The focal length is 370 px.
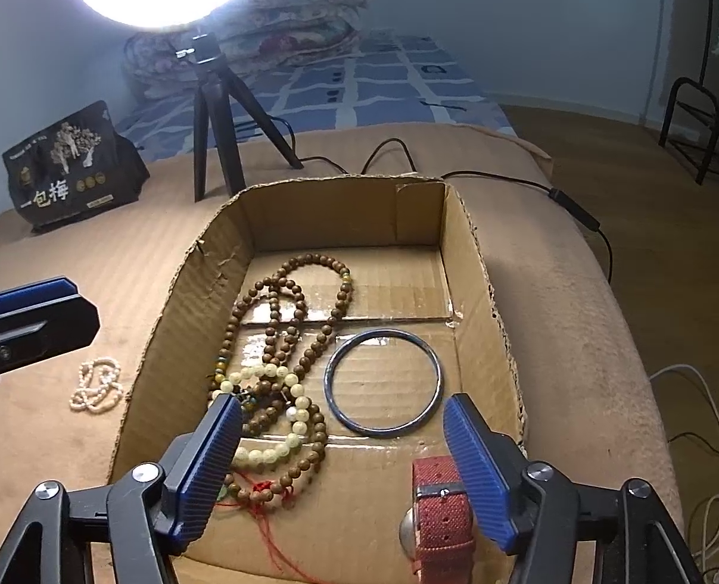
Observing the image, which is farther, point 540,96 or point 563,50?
point 540,96

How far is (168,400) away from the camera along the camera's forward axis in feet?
0.572

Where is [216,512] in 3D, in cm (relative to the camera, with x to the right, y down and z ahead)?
(-7.6, 11.8, 16.0)

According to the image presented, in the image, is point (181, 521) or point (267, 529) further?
point (267, 529)

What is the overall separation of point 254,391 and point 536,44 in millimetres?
1691

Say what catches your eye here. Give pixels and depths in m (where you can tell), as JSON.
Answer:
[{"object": "black tripod", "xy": [222, 131], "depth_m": 0.297}, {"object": "small pearl bracelet", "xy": [97, 390]}, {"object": "black printed bag", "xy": [71, 170], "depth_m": 0.373}, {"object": "red watch", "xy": [440, 521], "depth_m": 0.106}, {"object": "metal bangle", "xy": [385, 432]}, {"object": "brown bead necklace", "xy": [285, 289]}]

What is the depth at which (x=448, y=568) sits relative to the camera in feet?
0.323

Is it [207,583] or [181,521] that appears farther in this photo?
[207,583]

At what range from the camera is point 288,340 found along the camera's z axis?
0.758 feet

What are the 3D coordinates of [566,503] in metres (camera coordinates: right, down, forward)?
(0.045, 0.044, 0.059)

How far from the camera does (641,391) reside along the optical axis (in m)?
0.193

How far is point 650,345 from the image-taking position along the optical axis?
556 mm

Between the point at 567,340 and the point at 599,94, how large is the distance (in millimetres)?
1742

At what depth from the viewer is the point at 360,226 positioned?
0.281 m

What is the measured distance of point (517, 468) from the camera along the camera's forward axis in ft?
0.242

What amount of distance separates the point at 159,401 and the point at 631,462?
27.8 centimetres

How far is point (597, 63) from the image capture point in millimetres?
1160

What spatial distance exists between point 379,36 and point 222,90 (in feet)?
4.132
